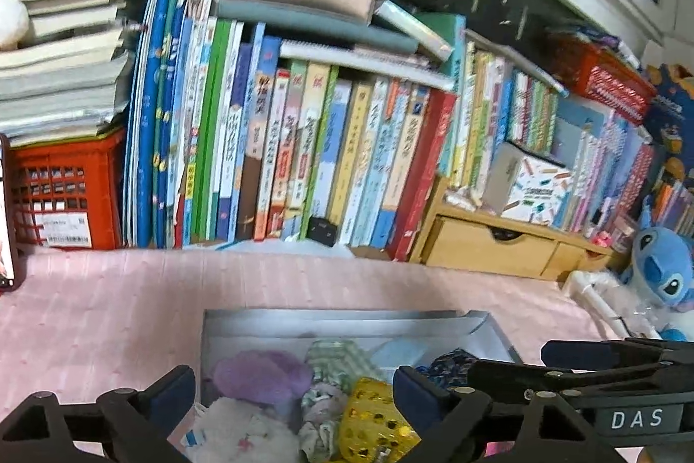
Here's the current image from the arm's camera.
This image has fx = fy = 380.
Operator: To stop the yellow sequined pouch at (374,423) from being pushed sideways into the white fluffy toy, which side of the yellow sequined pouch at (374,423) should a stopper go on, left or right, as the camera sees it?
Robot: Left
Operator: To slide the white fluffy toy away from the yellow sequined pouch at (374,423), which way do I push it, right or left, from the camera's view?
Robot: Left
